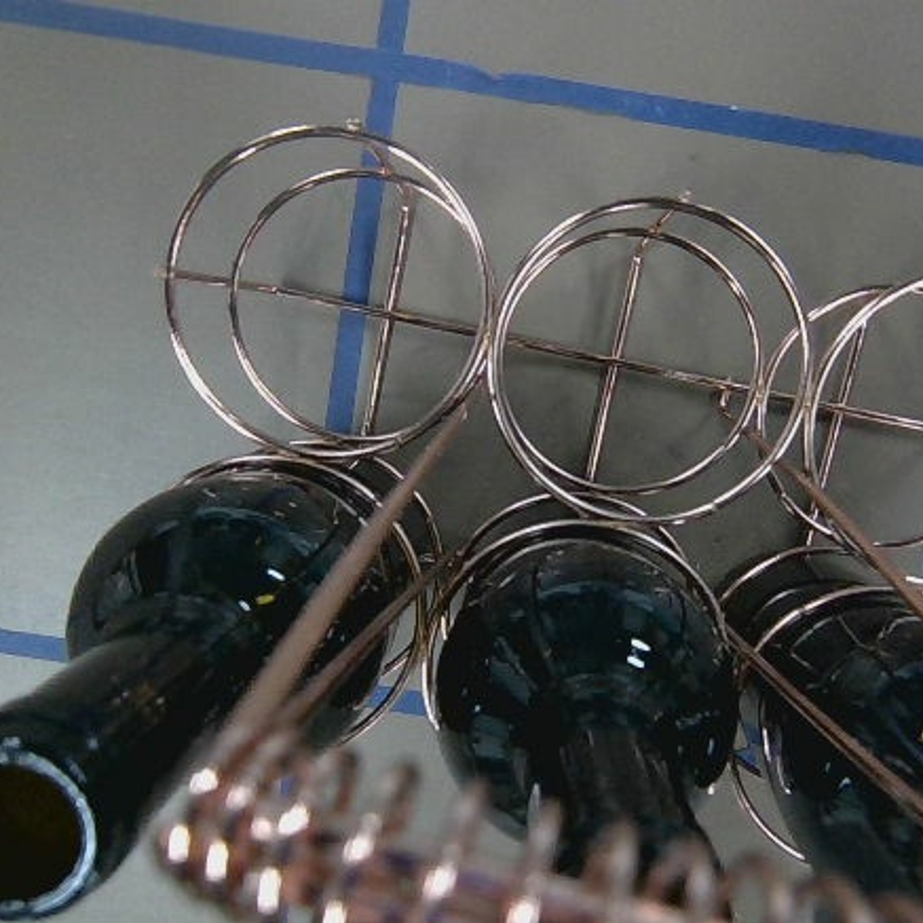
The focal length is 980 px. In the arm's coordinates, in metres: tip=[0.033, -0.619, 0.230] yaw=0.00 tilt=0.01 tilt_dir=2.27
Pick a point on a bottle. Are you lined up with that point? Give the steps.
Bottle: at (34, 801)
Where the gripper would land: (604, 867)
Gap right in the image ≈ -0.078 m
Gap up in the image ≈ 0.023 m
Image right, in the arm's axes = (cos(yaw), sin(yaw)) = (cos(0.00), sin(0.00)) = (1.000, 0.000)
Image up, in the arm's axes = (-sin(yaw), cos(yaw)) = (0.000, 1.000)
Move = gap right × image right + gap up × image up = -0.078 × (1.000, 0.000) + 0.023 × (0.000, 1.000) = (-0.078, 0.023) m
Target = tip + move = (0.033, -0.619) + (-0.078, 0.023) = (-0.045, -0.596) m
Distance to move = √((-0.078)² + 0.023²) = 0.081 m
Lined up (within 0.02 m)? 0.081 ≥ 0.02, so no
